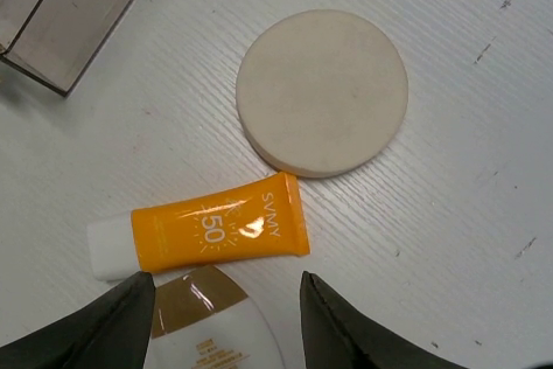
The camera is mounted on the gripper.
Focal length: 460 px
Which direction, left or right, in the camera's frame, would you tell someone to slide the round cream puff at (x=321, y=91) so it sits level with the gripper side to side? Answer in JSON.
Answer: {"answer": "left"}
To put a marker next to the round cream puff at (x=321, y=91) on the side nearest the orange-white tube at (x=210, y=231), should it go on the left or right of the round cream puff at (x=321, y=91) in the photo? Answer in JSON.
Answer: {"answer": "left"}
